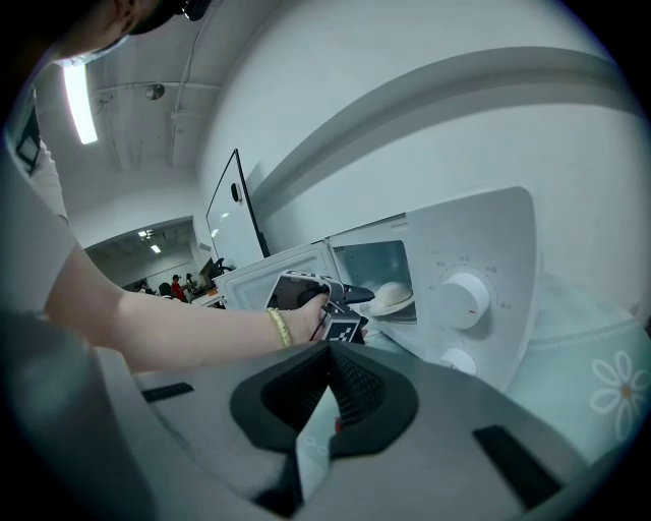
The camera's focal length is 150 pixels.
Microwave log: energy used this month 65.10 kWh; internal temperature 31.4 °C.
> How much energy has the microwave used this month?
65.10 kWh
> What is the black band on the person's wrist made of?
The band on the wrist isn't black; it is yellowish-green, and its material isn't clear.
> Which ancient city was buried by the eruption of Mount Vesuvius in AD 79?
Pompeii
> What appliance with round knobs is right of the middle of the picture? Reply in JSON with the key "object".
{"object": "microwave"}
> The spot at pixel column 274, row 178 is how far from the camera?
0.887 m
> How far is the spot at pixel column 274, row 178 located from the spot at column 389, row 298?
0.962 m
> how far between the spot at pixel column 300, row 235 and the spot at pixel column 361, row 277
0.654 m
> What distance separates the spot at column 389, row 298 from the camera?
0.342 m
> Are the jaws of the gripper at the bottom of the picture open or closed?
They look closed
